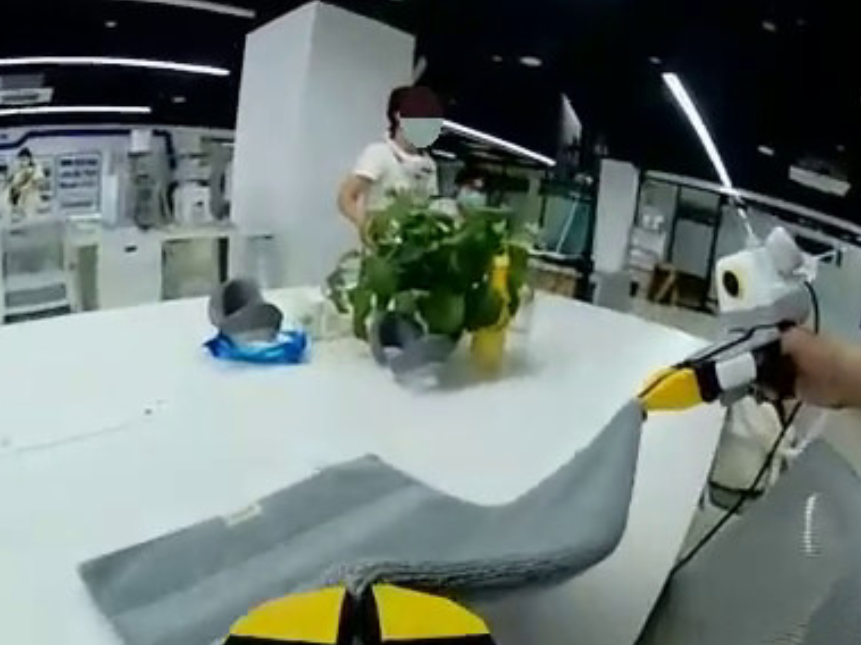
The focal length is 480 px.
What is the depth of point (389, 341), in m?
0.86
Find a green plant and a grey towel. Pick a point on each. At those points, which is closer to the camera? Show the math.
Green plant: at (425, 264), depth ≈ 80.6 cm
Grey towel: at (355, 525), depth ≈ 41.1 cm
Depths: 41.1 < 80.6
Closer to the camera: grey towel
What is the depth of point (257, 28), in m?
3.46
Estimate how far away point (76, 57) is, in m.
3.60
